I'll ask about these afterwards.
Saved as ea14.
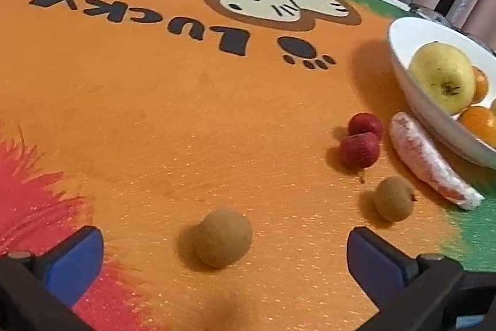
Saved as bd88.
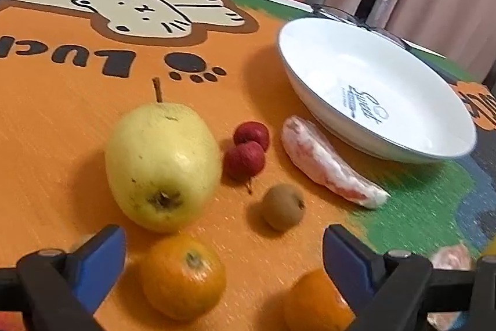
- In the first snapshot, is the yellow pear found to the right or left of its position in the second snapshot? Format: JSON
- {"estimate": "right"}
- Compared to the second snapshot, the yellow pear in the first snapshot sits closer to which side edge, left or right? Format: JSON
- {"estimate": "right"}
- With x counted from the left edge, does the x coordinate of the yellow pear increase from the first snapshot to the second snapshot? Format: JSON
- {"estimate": "no"}
